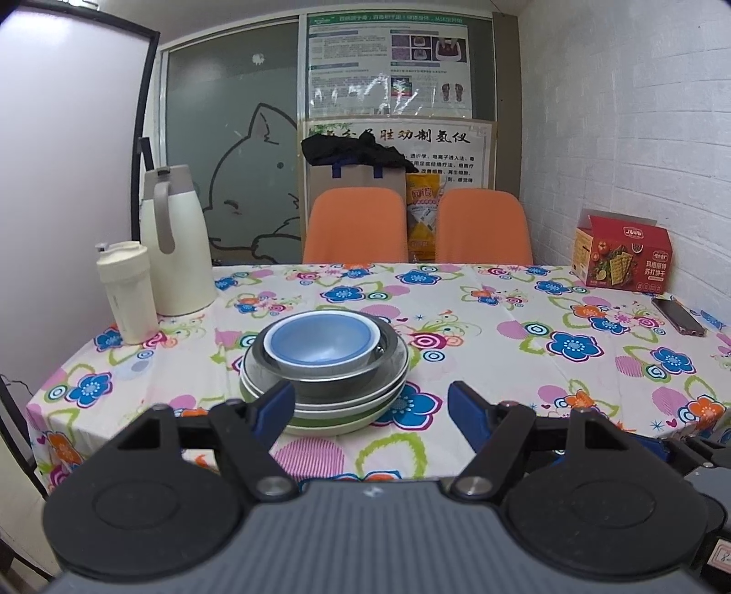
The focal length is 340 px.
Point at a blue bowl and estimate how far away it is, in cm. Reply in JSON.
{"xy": [313, 343], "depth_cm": 36.2}
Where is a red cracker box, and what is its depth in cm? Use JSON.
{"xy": [625, 252], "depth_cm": 58.3}
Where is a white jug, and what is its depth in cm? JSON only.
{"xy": [173, 234], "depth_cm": 46.8}
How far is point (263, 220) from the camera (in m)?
1.675
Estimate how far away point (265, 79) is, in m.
1.366
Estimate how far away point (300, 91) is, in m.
1.376
